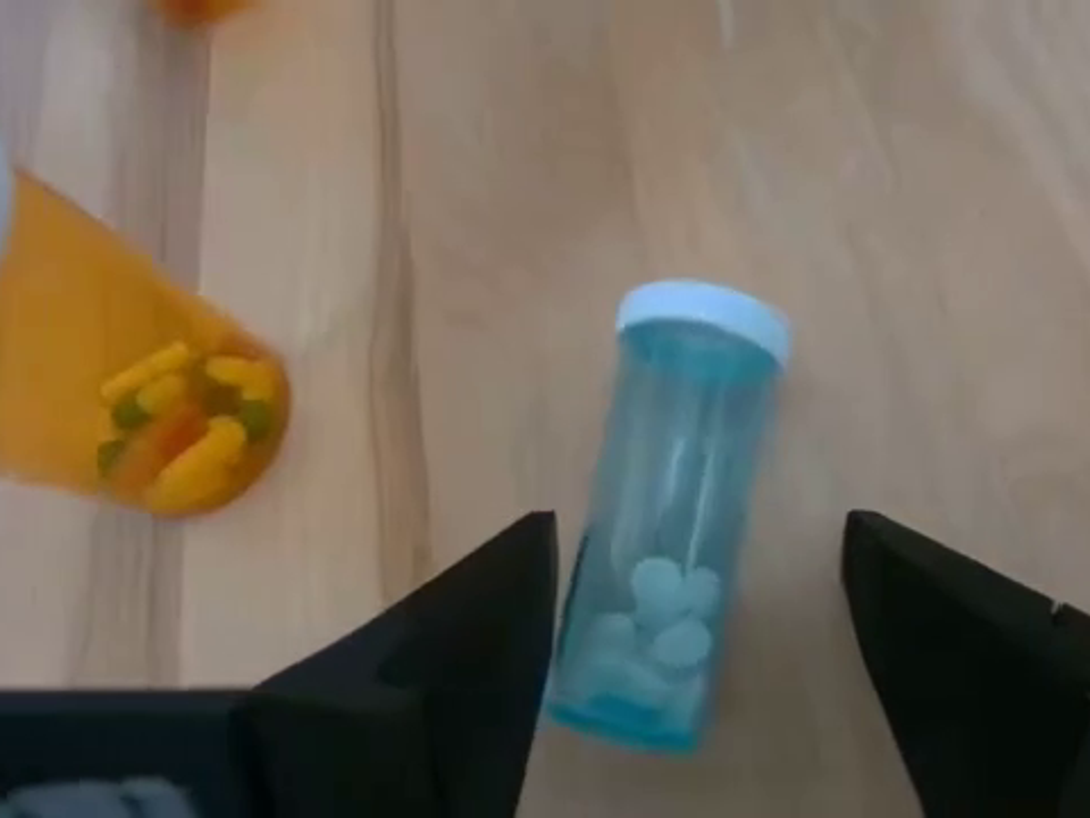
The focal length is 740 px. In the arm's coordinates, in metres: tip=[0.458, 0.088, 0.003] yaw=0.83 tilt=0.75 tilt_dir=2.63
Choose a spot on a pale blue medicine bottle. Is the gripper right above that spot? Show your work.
Pale blue medicine bottle: at (666, 528)
Spot straight below the gripper: (697, 537)
Gap right in the image: about -0.003 m
Gap up in the image: about -0.001 m
Image right, in the arm's axes = (cos(yaw), sin(yaw)) = (cos(0.83), sin(0.83)) = (0.675, 0.738)
Image up, in the arm's axes = (-sin(yaw), cos(yaw)) = (-0.738, 0.675)
Move = gap right * image right + gap up * image up = -0.003 * (0.675, 0.738) + (-0.001) * (-0.738, 0.675) = (-0.001, -0.003) m
Target = tip + move = (0.458, 0.088) + (-0.001, -0.003) = (0.457, 0.085) m
Distance to move = sqrt((-0.001)^2 + (-0.003)^2) = 0.003 m
Lined up (within 0.02 m)? 0.003 < 0.02, so yes
